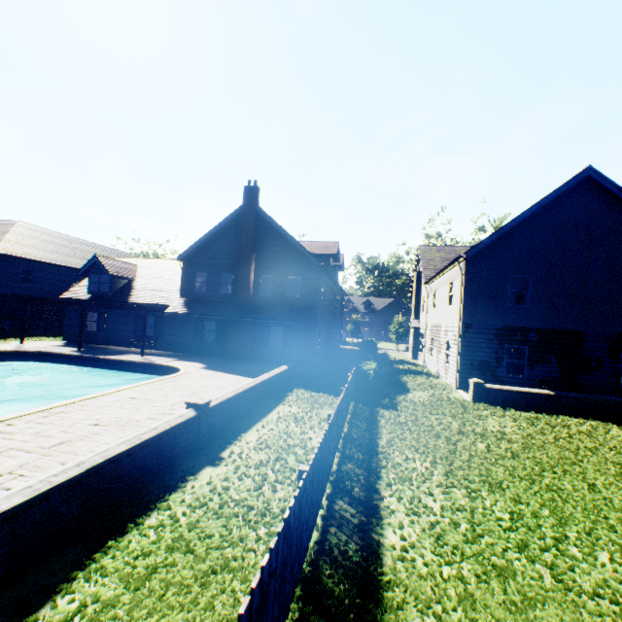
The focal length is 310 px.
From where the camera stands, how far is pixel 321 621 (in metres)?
3.15

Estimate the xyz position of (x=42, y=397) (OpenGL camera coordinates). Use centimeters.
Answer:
(-1549, -501, -1792)

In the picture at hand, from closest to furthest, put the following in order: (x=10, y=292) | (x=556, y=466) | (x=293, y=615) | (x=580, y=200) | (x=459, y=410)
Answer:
(x=293, y=615)
(x=556, y=466)
(x=459, y=410)
(x=580, y=200)
(x=10, y=292)

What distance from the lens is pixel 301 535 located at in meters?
3.60

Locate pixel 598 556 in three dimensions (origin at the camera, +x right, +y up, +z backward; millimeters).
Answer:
(4137, -3535, -4480)

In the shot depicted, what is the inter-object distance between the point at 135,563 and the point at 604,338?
19.6 metres

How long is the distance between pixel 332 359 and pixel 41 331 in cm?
2598

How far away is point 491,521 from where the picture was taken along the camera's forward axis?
5004 mm

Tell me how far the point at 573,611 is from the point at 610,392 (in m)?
15.9

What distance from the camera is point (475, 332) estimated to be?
15.9 metres

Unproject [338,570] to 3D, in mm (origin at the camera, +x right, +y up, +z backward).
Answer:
(340, -3187, -3812)

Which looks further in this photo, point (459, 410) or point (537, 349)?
point (537, 349)

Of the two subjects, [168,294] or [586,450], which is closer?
[586,450]

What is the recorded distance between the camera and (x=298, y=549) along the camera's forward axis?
3.52 meters

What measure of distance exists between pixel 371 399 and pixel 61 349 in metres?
20.3

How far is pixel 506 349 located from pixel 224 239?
1897cm

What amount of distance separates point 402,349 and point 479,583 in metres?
63.0

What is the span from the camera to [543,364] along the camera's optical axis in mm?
15234

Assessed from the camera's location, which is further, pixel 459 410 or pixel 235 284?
pixel 235 284

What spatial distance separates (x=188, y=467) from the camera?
20.2 feet

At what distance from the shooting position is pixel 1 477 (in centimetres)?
527

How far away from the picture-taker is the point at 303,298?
21266mm

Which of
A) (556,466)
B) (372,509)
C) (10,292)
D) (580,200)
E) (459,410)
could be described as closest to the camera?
(372,509)
